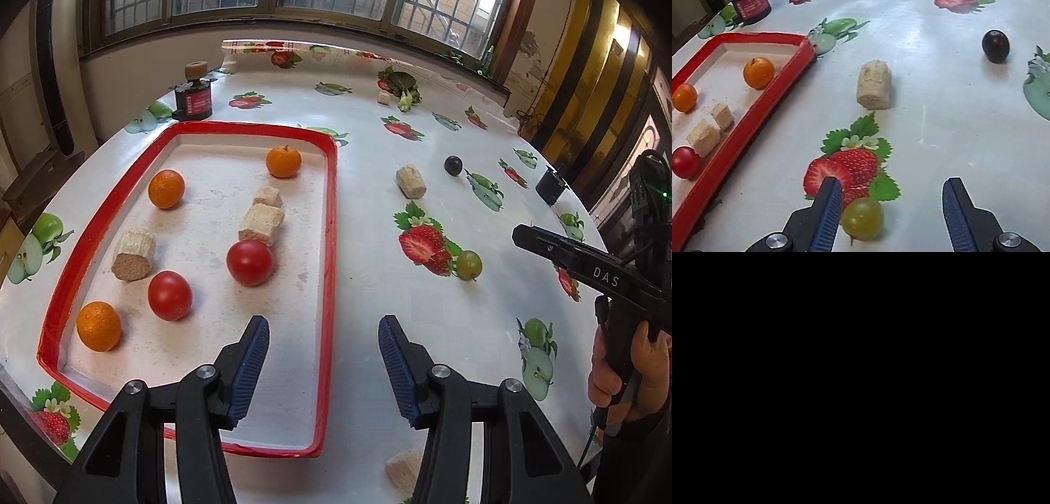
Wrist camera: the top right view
Prompt: What does the cork block seen at [875, 85] measure across in cm?
Response: 2.8 centimeters.

Prompt: Measure longest side of the cork block seen at [875, 85]. (in cm)
Response: 4.2 centimeters.

Prompt: What is the distance between the camera and the green grape seen at [863, 218] in cm?
Response: 16.2 centimeters.

